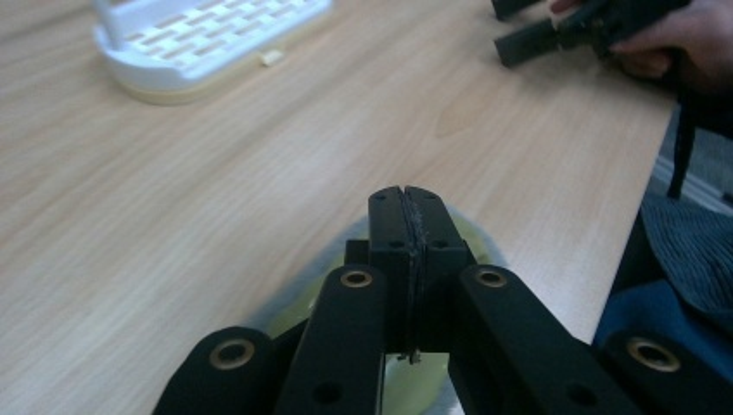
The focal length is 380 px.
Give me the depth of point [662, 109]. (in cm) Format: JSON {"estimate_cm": 29.8}
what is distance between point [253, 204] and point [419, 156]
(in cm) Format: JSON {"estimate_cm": 10.2}
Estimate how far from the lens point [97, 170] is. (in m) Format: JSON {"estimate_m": 0.193}
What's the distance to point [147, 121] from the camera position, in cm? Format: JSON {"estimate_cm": 21.4}
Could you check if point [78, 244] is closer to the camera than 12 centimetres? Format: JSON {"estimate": false}
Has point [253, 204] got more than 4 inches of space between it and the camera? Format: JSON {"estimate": true}
